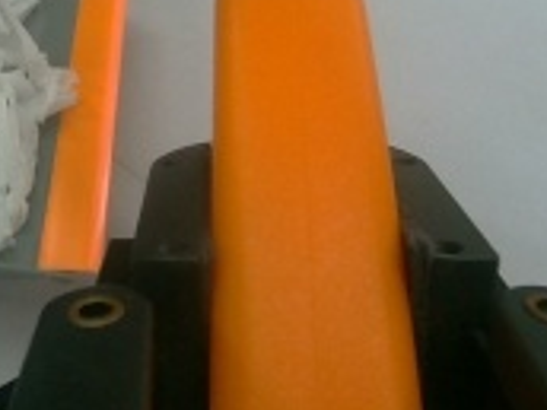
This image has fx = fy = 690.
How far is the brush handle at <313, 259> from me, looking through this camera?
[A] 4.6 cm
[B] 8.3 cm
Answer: B
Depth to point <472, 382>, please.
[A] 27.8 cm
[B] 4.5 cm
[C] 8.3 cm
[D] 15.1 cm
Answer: C
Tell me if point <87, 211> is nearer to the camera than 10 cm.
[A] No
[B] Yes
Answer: A
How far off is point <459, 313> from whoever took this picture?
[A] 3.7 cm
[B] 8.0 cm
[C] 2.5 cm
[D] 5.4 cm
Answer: B
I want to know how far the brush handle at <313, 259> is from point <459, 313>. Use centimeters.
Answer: 1.7 cm.
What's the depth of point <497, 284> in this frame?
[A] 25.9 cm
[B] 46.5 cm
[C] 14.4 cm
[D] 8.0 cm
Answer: D
